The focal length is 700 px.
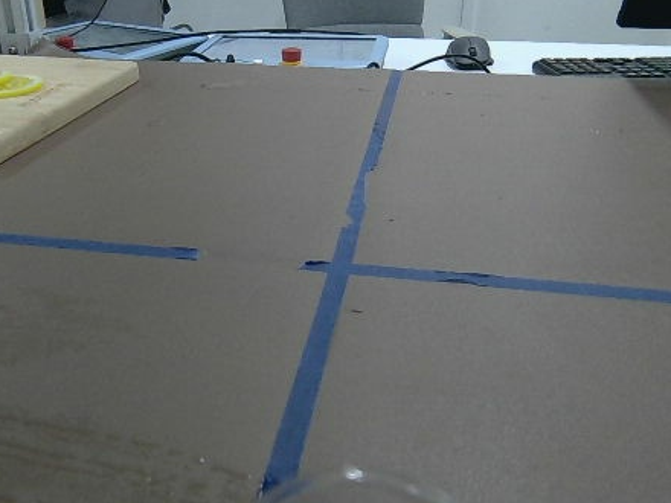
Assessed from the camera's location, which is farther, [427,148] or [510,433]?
[427,148]

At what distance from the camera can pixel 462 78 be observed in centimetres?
66.3

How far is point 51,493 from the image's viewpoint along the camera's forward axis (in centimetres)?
20.8

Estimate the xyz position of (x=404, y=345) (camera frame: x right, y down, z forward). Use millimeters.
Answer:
(28, 38, 284)

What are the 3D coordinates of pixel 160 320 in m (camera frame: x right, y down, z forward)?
(-0.074, 0.029, 0.294)

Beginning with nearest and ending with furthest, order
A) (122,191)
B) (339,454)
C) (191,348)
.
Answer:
1. (339,454)
2. (191,348)
3. (122,191)

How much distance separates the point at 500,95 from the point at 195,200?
1.065 ft

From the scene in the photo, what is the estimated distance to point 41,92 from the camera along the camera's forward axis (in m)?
0.54

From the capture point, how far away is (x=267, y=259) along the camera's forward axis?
1.131 feet

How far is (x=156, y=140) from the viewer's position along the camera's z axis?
1.626 ft

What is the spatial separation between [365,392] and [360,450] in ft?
0.10

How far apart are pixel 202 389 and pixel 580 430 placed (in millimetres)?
132

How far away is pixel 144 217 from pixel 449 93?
33.0 cm

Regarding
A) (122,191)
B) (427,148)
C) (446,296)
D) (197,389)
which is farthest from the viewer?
(427,148)

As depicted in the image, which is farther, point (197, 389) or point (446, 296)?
point (446, 296)

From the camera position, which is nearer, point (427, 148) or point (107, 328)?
point (107, 328)

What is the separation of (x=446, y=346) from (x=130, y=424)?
0.410 feet

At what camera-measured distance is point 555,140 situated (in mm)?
511

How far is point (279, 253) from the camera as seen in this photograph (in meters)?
0.35

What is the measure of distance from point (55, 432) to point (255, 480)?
0.07 meters

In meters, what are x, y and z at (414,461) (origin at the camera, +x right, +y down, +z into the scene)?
(0.025, 0.067, 0.227)

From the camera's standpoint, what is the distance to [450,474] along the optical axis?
22.2cm

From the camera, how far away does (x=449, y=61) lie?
1.16 m
